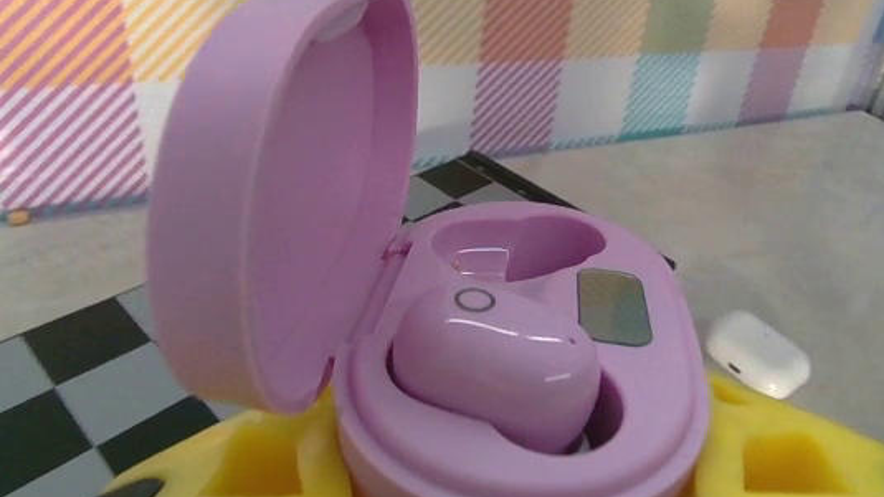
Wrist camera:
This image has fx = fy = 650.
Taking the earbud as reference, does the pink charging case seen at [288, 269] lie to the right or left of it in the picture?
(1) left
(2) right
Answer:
1
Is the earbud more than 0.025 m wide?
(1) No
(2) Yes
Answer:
1
